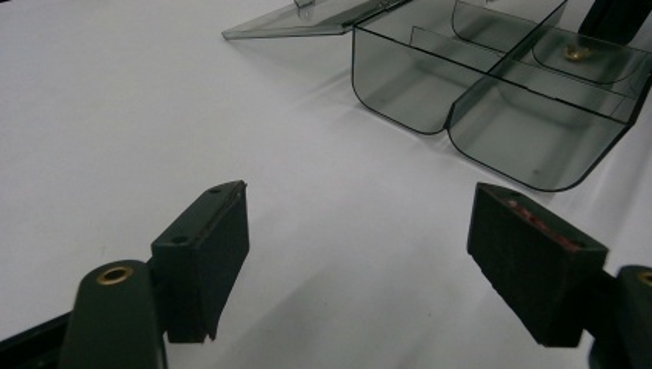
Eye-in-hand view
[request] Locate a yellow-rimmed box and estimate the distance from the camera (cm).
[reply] This photo doesn't show any yellow-rimmed box.
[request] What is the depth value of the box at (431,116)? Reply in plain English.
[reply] 19.5 cm from the camera.
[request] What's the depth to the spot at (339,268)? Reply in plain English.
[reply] The camera is 13.0 cm from the spot at (339,268).
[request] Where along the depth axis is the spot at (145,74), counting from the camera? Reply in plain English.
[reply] Looks like 22.3 cm.
